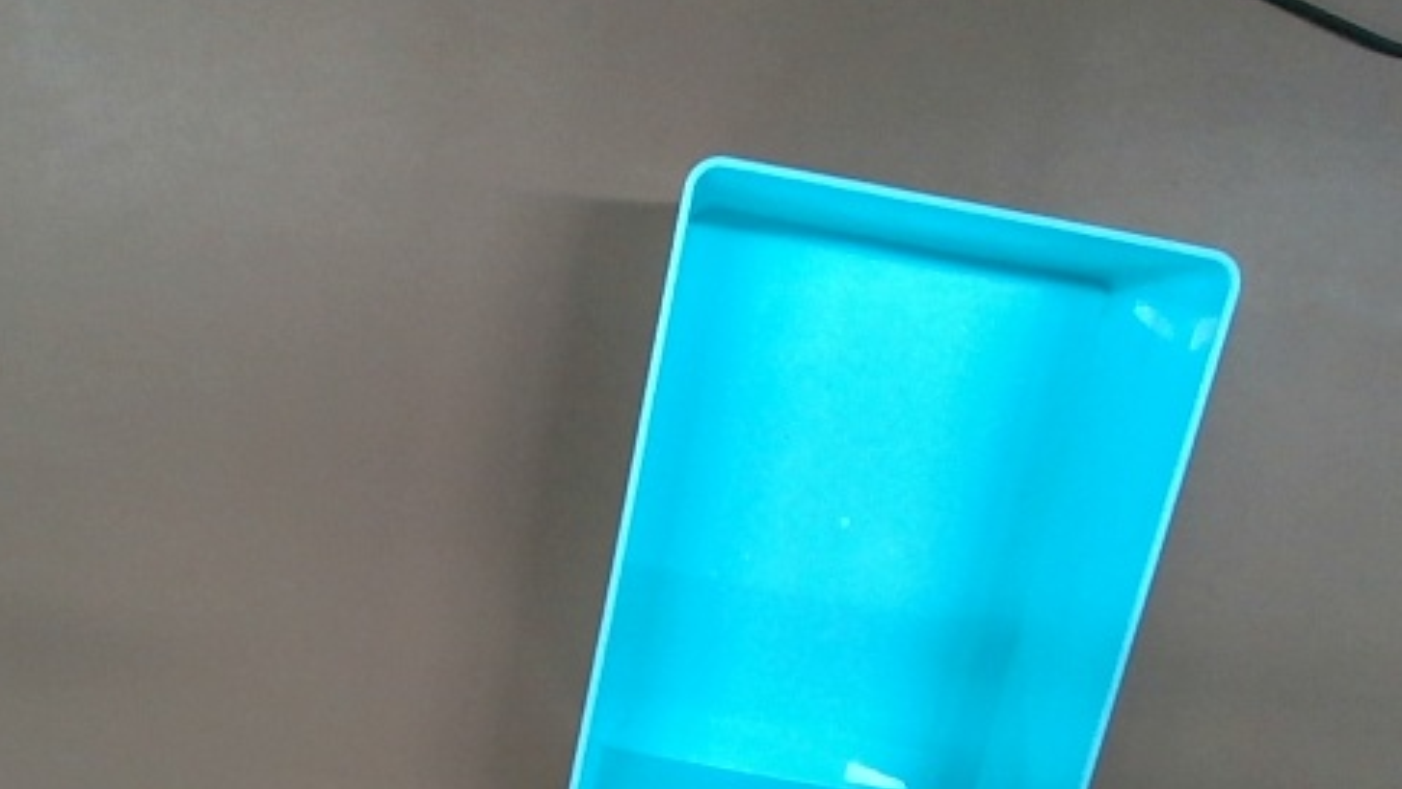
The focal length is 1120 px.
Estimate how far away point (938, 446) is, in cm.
58.8
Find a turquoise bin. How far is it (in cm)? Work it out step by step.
Position in the image: (920, 417)
Opposite edges: (628, 494), (1145, 593)
Size in the image = sqrt((1145 - 628)^2 + (593 - 494)^2) = 526 px
Actual size: about 25.4 cm
Distance from the camera = focal length * actual size / size in the image = 1120 * 25.4 / 526 = 54.1 cm
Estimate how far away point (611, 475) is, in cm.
60.1
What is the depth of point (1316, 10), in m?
0.535
